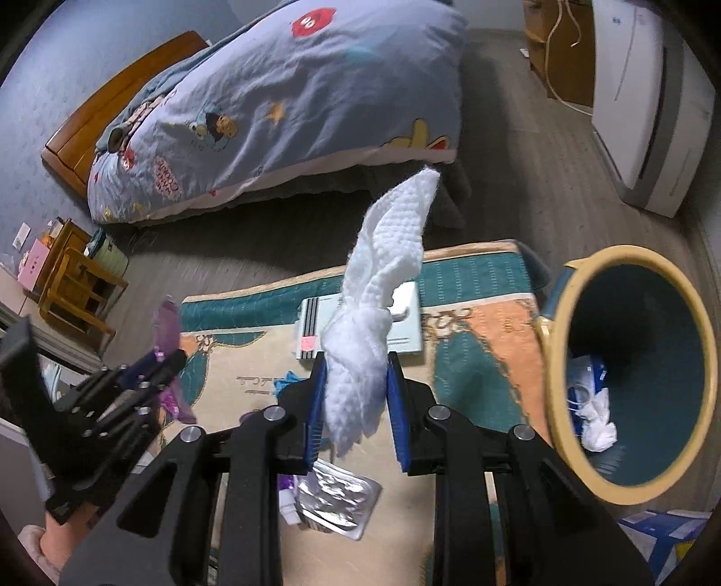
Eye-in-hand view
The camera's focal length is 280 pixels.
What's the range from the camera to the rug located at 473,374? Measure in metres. 0.229 m.
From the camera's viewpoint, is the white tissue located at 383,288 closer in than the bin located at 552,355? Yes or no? Yes.
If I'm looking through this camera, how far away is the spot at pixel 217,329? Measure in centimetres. 35.9 cm.
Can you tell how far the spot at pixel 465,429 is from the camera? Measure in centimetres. 6.8 cm.
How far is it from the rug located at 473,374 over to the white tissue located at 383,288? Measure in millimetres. 154 mm.
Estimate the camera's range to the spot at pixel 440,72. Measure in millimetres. 229 mm.
